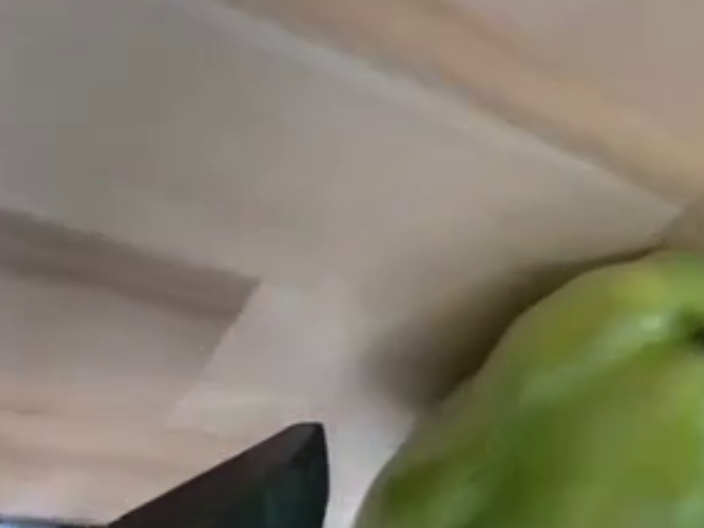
[request] Nearer to camera: the spot at (589, 48), or the spot at (489, 301)?
a. the spot at (589, 48)
b. the spot at (489, 301)
[reply] a
[request] Quick one: depth of the spot at (302, 69)?
a. 3.6 cm
b. 7.6 cm
[reply] b
[request] the depth at the spot at (67, 420)?
a. 23.7 cm
b. 8.0 cm
c. 13.8 cm
[reply] c
[request] Give the range difference of the spot at (110, 519) relative to the spot at (653, 159).
a. 9.3 cm
b. 17.6 cm
c. 33.3 cm
[reply] a
[request] Tell me the distance from the camera to the spot at (190, 410).
a. 6.8 cm
b. 13.5 cm
c. 3.4 cm
[reply] b
